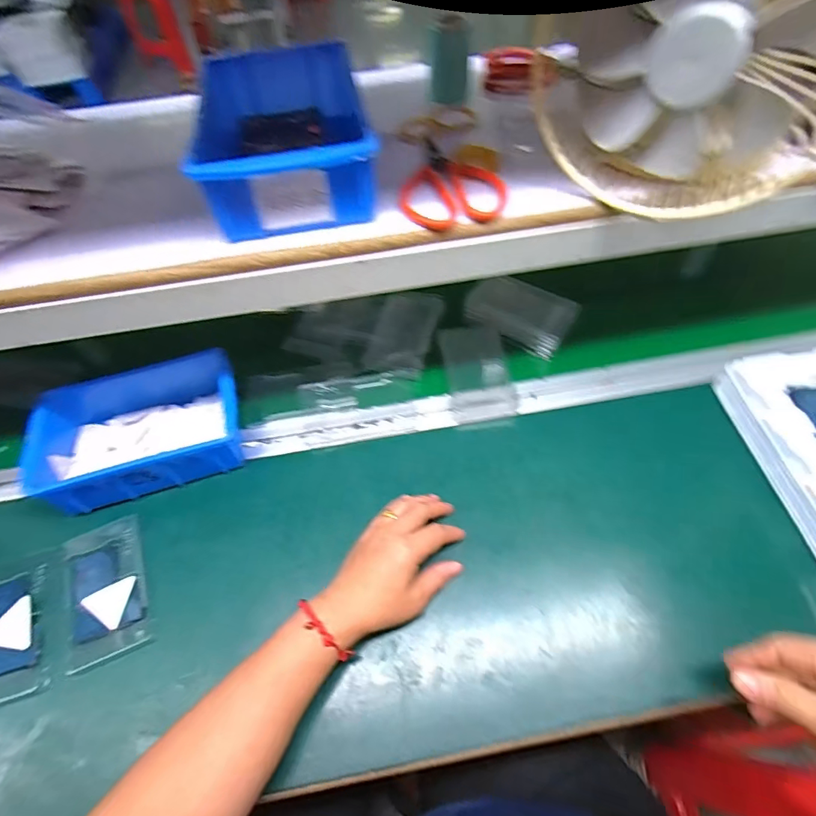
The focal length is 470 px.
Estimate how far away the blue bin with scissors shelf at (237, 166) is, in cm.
39.5
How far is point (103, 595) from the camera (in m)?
0.429
